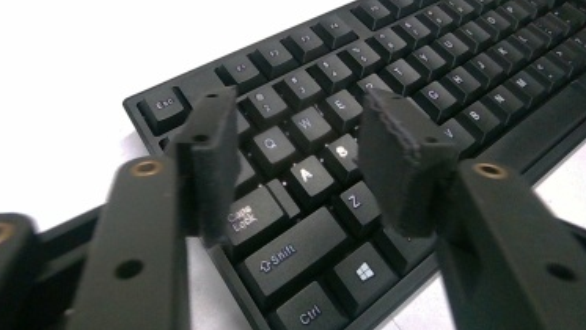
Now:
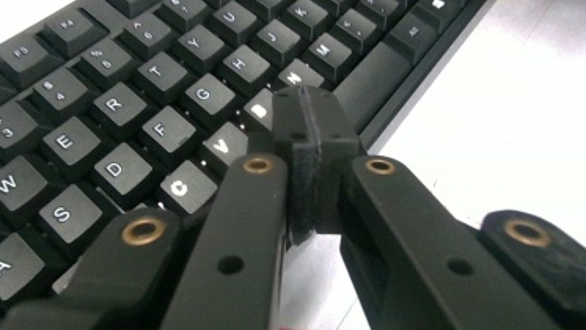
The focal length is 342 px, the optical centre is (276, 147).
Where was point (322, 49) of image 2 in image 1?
[521, 82]
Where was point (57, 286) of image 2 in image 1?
[343, 196]
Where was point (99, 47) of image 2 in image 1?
[357, 46]
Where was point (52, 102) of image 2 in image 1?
[330, 76]
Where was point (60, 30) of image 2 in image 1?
[329, 29]
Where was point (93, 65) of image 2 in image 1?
[354, 57]
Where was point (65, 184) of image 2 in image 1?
[336, 133]
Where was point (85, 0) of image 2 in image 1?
[341, 12]
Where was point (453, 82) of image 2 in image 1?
out of view
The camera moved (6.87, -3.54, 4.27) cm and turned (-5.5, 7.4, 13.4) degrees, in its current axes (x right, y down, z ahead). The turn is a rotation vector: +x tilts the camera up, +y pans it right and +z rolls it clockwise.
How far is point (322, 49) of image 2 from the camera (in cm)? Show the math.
In image 1: (521, 82)
Lens distortion: small
Without the rotation = (521, 82) rotated by (5.5, -7.4, -13.4) degrees = (442, 6)
Shift in x = 442 − 322 = 120 px
Pixels from centre = 442 − 276 = 166 px
Depth = (focal length × move right − pixels from centre × move ahead) / shift = (342 × 6.87 − 166 × 4.27) / 120 = (2349.54 − 708.82) / 120 = 1640.72 / 120 = 13.7 cm
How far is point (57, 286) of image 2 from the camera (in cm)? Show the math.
In image 1: (343, 196)
Lens distortion: small
Without the rotation = (343, 196) rotated by (5.5, -7.4, -13.4) degrees = (304, 151)
Shift in x = 304 − 57 = 247 px
Pixels from centre = 304 − 276 = 28 px
Depth = (focal length × move right − pixels from centre × move ahead) / shift = (342 × 6.87 − 28 × 4.27) / 247 = (2349.54 − 119.56) / 247 = 2229.98 / 247 = 9.0 cm
